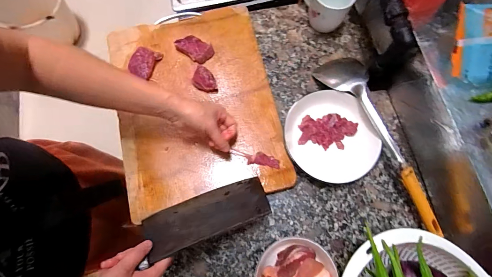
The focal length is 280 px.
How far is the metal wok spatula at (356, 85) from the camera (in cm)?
52.4
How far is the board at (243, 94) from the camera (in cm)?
53.0
